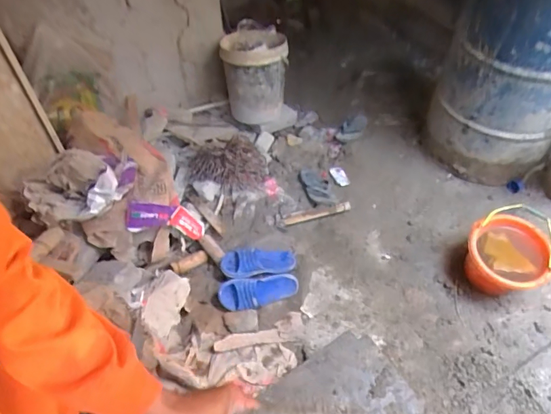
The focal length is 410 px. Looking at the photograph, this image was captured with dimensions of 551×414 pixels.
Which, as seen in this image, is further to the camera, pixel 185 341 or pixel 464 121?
pixel 464 121

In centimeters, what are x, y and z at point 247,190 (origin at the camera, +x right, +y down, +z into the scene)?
(-12.3, -7.1, 175.2)

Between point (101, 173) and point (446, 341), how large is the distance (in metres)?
1.22

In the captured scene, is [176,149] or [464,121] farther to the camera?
[176,149]

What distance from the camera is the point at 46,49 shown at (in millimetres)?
1361

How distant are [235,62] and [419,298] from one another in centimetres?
119.0

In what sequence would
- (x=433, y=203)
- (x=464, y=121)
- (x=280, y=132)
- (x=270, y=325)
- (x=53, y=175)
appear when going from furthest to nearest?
(x=280, y=132), (x=433, y=203), (x=464, y=121), (x=270, y=325), (x=53, y=175)

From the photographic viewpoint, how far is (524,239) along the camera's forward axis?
4.553 ft

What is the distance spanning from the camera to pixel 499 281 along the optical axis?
54.80 inches

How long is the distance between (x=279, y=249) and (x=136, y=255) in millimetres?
543

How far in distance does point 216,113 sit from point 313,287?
102.4 centimetres

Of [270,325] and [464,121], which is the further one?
[464,121]

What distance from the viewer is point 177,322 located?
1.36 metres

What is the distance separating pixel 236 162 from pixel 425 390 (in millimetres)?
1078

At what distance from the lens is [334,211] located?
1.67 m

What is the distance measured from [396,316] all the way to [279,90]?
41.77 inches

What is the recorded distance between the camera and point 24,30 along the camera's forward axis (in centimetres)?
135.2

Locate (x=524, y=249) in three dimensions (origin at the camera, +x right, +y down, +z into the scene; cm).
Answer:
(84.0, 14.3, 137.6)

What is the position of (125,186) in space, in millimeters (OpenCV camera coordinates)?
(-536, -72, 1459)

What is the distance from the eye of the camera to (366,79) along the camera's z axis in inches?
82.20

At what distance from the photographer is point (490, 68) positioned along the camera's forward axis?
54.49 inches

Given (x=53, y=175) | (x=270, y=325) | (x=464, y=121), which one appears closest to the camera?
(x=53, y=175)

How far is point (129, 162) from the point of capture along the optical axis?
4.592 ft
